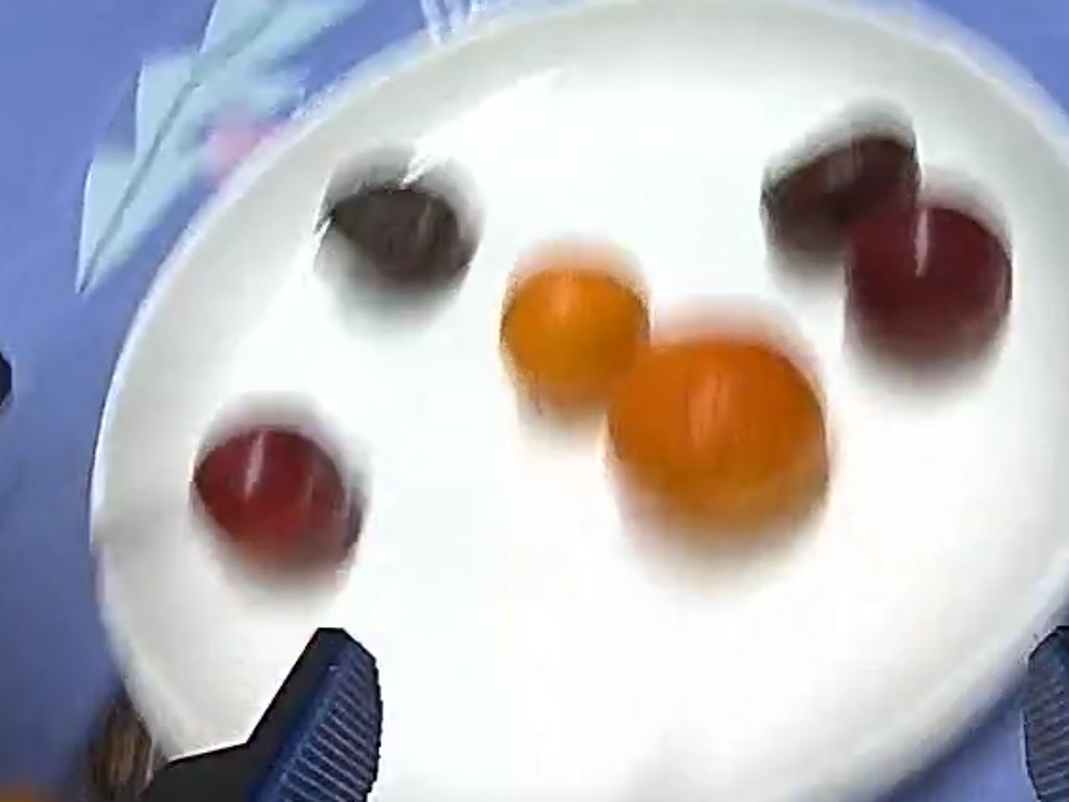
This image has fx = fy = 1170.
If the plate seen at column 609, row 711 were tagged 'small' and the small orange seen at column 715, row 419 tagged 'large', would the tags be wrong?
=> yes
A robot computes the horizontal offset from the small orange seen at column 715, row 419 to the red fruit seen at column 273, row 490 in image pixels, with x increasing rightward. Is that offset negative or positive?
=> negative
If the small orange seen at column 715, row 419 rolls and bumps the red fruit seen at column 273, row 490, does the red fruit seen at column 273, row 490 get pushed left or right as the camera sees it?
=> left
